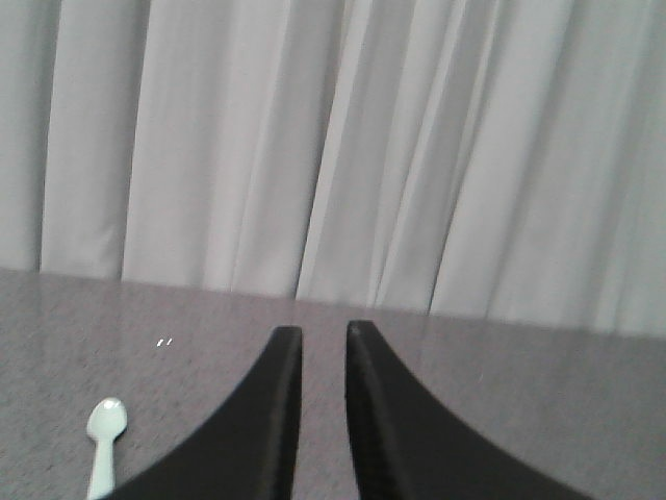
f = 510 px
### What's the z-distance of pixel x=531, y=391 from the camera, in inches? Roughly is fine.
27 inches

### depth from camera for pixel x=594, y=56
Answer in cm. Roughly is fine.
79 centimetres

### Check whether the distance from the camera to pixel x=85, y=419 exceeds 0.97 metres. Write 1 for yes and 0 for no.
0

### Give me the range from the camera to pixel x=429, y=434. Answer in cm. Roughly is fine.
7 centimetres

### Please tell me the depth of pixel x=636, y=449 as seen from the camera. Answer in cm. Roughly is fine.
58 centimetres

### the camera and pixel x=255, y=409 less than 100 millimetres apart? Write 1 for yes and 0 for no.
1

